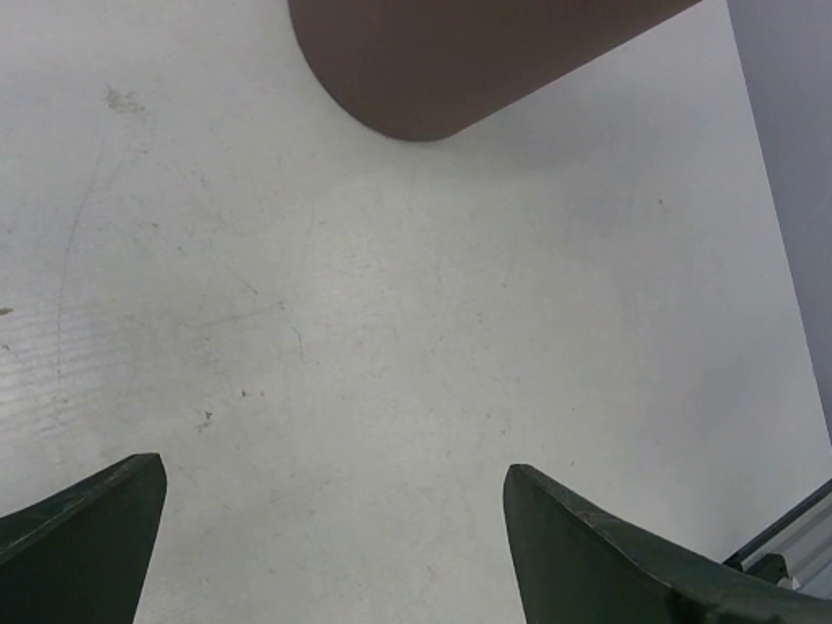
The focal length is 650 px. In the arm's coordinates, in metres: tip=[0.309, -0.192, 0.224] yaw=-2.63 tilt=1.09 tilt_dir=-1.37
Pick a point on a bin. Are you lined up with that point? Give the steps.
Bin: at (455, 66)
Going straight down, the gripper lands at: (143, 473)
Offset right in the image ≈ 0.128 m
Offset up in the image ≈ 0.211 m
Image right, in the arm's axes = (cos(yaw), sin(yaw)) = (cos(-2.63), sin(-2.63)) = (-0.872, -0.490)
Image up, in the arm's axes = (-sin(yaw), cos(yaw)) = (0.490, -0.872)
Move = offset right × image right + offset up × image up = 0.128 × (-0.872, -0.490) + 0.211 × (0.490, -0.872) = (-0.008, -0.247) m
New position = tip + move = (0.309, -0.192) + (-0.008, -0.247) = (0.301, -0.439) m
Length of the move = √((-0.008)² + (-0.247)²) = 0.247 m
Lined up (within 0.02 m)? 0.247 ≥ 0.02, so no
